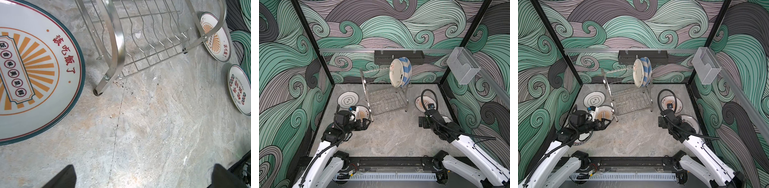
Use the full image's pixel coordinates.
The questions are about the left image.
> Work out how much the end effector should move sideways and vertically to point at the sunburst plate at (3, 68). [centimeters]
left by 20.0 centimeters and up by 2.1 centimeters
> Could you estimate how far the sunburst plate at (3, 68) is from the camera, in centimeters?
approximately 20.4 centimeters
